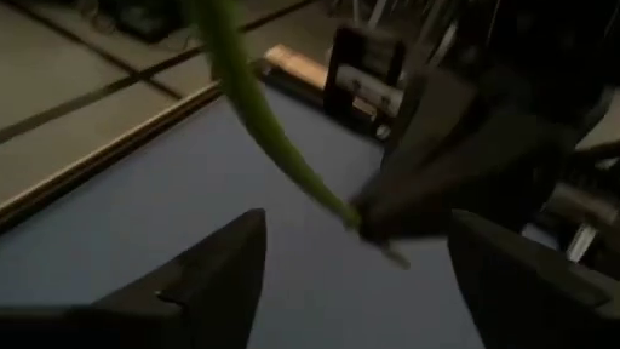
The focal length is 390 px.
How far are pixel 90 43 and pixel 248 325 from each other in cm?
271.5

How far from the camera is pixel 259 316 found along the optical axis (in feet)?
1.616

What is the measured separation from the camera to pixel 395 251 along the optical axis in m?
0.627

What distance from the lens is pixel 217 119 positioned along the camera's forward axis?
29.33 inches

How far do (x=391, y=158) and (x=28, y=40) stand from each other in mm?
2709

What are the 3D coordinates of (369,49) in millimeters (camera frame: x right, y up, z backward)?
(31, 65, -200)

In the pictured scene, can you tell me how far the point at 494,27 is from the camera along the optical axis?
15.8 cm

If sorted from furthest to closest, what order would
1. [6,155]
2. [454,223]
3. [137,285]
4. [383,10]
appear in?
1. [383,10]
2. [6,155]
3. [454,223]
4. [137,285]

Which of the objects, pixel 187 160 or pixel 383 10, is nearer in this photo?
pixel 187 160

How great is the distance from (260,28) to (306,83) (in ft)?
7.774

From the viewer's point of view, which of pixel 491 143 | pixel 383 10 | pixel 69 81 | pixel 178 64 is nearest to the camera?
pixel 491 143

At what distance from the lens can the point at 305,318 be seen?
0.508 metres

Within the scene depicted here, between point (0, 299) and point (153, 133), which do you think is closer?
point (0, 299)

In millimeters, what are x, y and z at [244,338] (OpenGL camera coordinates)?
(-15, -37, -90)

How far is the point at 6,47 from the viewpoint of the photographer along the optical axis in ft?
6.924

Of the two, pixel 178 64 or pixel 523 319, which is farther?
pixel 178 64

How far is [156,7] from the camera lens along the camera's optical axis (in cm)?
242.3

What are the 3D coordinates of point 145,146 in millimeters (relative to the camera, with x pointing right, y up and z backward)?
(-267, 47, -648)

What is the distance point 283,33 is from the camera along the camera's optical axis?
309.6cm

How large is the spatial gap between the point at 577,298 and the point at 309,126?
76.0 centimetres

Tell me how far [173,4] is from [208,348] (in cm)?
283.4

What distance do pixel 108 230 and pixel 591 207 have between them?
20.98 inches

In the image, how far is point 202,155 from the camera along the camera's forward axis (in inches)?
26.24
